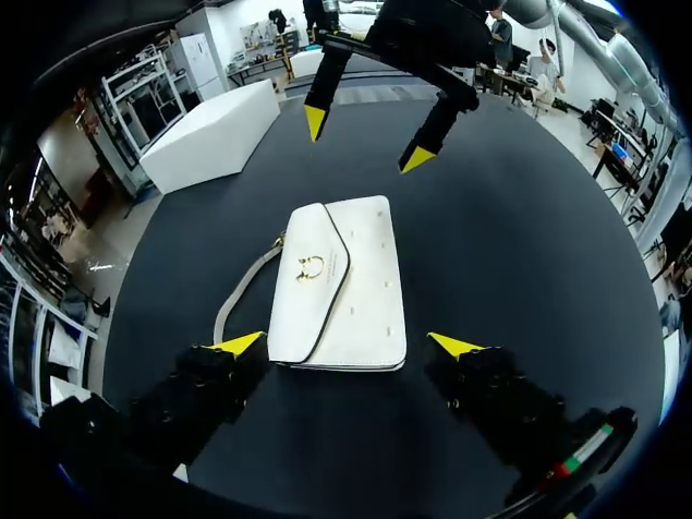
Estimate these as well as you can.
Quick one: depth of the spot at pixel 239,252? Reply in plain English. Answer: The depth is 0.344 meters.
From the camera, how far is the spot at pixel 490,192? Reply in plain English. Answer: It's about 0.349 meters away.
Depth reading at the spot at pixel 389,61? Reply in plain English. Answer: It's 0.134 meters away.
